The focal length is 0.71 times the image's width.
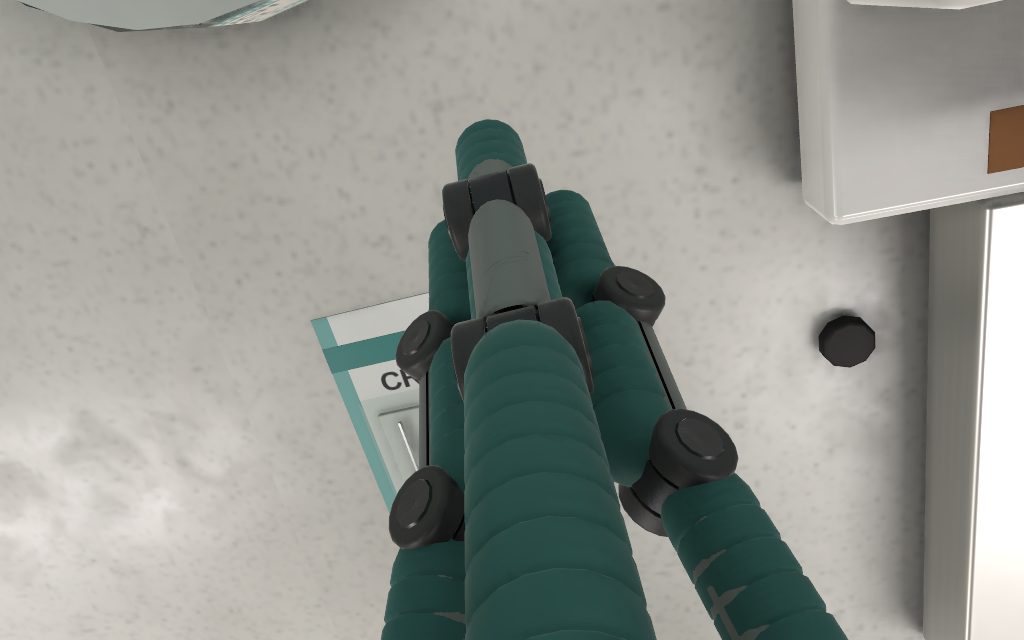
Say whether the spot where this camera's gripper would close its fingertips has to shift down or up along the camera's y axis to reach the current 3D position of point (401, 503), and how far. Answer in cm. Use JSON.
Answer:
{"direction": "down", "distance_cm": 5.3}

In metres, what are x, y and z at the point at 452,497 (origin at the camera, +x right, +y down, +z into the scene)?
(-0.010, 0.029, 0.122)

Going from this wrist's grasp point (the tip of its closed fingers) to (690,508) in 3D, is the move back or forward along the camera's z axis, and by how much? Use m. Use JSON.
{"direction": "back", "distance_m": 0.058}

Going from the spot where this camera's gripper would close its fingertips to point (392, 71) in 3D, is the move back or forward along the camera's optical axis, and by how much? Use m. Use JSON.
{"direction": "forward", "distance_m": 0.097}

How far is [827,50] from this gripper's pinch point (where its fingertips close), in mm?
127

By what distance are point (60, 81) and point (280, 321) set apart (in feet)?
0.40

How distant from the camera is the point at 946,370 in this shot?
293 millimetres

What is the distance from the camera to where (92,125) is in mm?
283

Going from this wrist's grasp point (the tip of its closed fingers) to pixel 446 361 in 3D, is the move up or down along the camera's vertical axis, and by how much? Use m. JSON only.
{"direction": "down", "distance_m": 0.030}

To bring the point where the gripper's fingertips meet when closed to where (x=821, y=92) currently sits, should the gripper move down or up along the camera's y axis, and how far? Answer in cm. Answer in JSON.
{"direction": "up", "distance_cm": 5.0}

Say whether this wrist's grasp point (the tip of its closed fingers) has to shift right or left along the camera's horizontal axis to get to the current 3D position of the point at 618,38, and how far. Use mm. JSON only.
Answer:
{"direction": "right", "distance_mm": 39}

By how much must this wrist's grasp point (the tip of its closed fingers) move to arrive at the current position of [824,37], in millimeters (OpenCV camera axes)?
(97, -65, 51)

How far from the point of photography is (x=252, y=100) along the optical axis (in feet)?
0.91

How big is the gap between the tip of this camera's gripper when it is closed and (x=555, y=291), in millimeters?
55

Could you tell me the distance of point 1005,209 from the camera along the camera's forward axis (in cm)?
24.4

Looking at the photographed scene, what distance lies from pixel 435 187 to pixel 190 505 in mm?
201

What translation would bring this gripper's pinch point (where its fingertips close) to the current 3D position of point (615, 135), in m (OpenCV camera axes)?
(0.040, -0.048, 0.103)

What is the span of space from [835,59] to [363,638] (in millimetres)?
345

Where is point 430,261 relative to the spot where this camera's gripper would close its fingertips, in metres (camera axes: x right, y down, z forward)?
(-0.019, 0.008, 0.002)

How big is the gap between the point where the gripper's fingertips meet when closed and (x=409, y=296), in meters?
0.14
